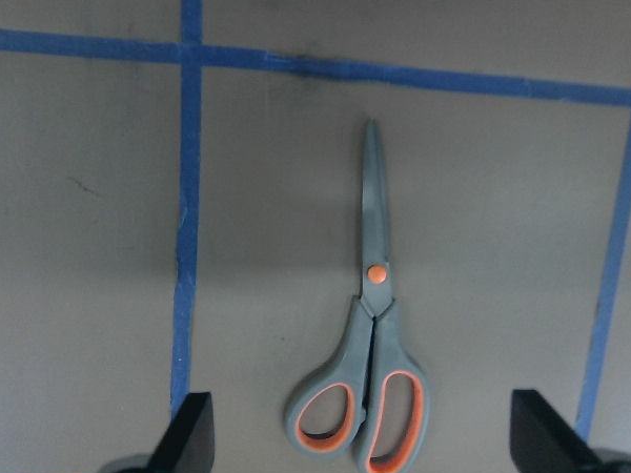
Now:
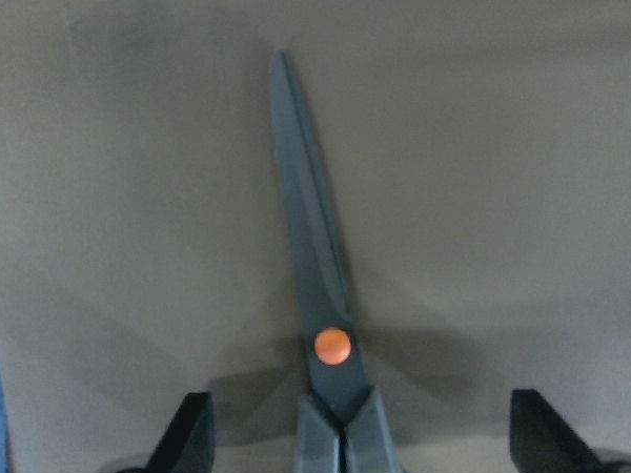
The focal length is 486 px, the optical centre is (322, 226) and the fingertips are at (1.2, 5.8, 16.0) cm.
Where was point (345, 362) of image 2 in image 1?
[383, 282]
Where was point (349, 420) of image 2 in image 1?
[379, 315]
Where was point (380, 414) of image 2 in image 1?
[398, 315]
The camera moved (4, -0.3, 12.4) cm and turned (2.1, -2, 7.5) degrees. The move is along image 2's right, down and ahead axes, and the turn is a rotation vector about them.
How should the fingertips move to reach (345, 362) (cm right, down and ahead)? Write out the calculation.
Match in image 1: (383, 282)
Lens distortion: small
Corrected for the turn = (383, 282) rotated by (-2.1, 2, -7.5) degrees = (409, 291)
Disparity in y = 291 - 362 = -71 px
Pixels from centre = 291 - 226 = 65 px
Depth = (focal length * move down - pixels from centre * move ahead) / disparity = (486 * (-0.3) - 65 * 12.4) / (-71) = (-145.8 - 806) / (-71) = -951.8 / (-71) = 13.4 cm
Right of the camera = (x - centre x) * depth / focal length = (345 - 322) * 13.4 / 486 = 0.6 cm
Down from the camera = (y - centre y) * depth / focal length = (362 - 226) * 13.4 / 486 = 3.7 cm
Offset = (right, down, depth) - fingertips = (0.6, 3.7, 13.4) - (1.2, 5.8, 16.0) = (-0.6, -2.1, -2.6) cm
Is that point where the fingertips would close? no
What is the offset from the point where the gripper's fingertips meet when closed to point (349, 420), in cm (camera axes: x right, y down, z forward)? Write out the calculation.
Match in image 1: (379, 315)
Lens distortion: small
Corrected for the turn = (379, 315) rotated by (-2.1, 2, -7.5) degrees = (409, 325)
Disparity in y = 325 - 420 = -95 px
Pixels from centre = 325 - 226 = 99 px
Depth = (focal length * move down - pixels from centre * move ahead) / disparity = (486 * (-0.3) - 99 * 12.4) / (-95) = (-145.8 - 1227.6) / (-95) = -1373.4 / (-95) = 14.5 cm
Right of the camera = (x - centre x) * depth / focal length = (349 - 322) * 14.5 / 486 = 0.8 cm
Down from the camera = (y - centre y) * depth / focal length = (420 - 226) * 14.5 / 486 = 5.8 cm
Offset = (right, down, depth) - fingertips = (0.8, 5.8, 14.5) - (1.2, 5.8, 16.0) = (-0.4, 0.0, -1.5) cm
Is that point where the fingertips would close? yes
